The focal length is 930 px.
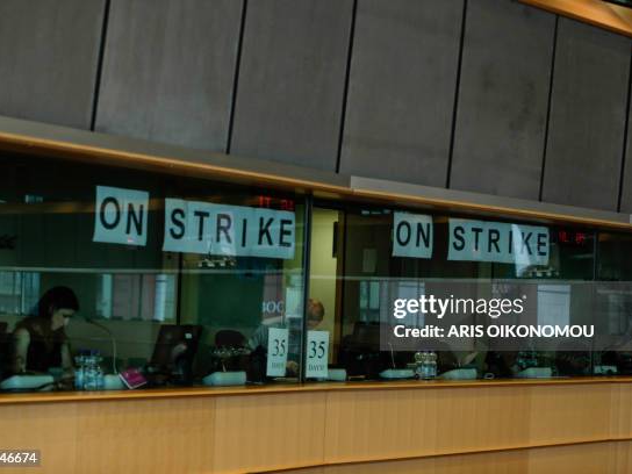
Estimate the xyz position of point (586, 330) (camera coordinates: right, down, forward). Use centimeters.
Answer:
(309, 107, 1070)

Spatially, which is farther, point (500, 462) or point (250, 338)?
point (500, 462)

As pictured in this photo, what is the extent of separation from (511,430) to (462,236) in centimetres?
207

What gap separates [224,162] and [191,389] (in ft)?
6.03

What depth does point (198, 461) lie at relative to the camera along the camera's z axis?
7.41m

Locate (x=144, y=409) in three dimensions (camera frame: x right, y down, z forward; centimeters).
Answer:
(-129, 130, 706)

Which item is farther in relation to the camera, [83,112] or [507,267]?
[507,267]

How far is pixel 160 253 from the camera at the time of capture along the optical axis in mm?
7457

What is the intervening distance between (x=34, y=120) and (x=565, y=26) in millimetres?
5929

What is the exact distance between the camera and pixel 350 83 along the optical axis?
8391 millimetres

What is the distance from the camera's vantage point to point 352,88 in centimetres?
841

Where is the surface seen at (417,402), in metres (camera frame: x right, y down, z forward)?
(0.97, 1.59, 8.95)

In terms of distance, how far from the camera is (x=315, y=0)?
8.04 meters

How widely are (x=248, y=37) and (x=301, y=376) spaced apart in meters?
2.99

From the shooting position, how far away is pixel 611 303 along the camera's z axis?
36.0 ft

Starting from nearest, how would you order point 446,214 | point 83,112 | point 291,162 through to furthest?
point 83,112
point 291,162
point 446,214

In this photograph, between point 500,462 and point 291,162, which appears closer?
point 291,162

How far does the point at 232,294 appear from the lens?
7.90m

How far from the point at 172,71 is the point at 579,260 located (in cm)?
558

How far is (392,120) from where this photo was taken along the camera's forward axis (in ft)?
28.6

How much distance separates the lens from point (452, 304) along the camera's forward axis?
9.60 meters

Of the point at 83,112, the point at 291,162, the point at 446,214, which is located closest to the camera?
the point at 83,112

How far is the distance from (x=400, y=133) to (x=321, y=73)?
42.6 inches
